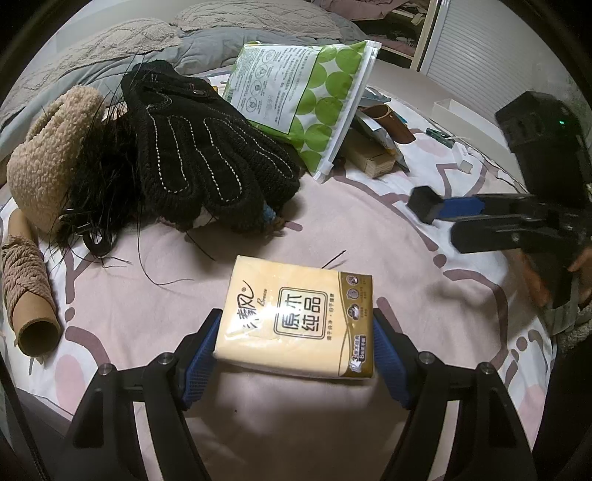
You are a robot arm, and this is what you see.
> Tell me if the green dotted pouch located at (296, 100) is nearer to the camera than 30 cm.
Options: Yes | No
Yes
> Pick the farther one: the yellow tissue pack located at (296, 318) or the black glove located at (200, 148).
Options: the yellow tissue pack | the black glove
the black glove
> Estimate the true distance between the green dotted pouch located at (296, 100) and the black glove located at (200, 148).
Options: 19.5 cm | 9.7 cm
9.7 cm
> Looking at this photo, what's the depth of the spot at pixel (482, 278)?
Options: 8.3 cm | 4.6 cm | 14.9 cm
14.9 cm
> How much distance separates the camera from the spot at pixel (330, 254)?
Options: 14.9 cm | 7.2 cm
14.9 cm
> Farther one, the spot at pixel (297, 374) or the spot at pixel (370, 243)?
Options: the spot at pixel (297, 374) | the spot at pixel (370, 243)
the spot at pixel (370, 243)
